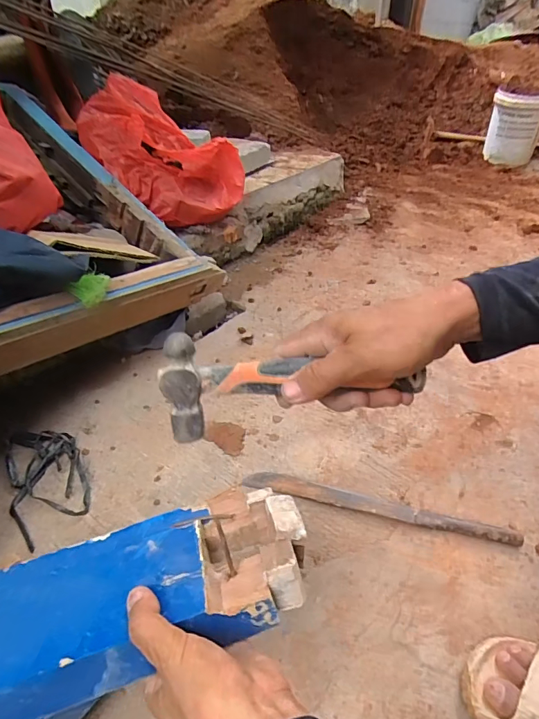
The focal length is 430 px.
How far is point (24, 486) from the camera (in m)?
0.72
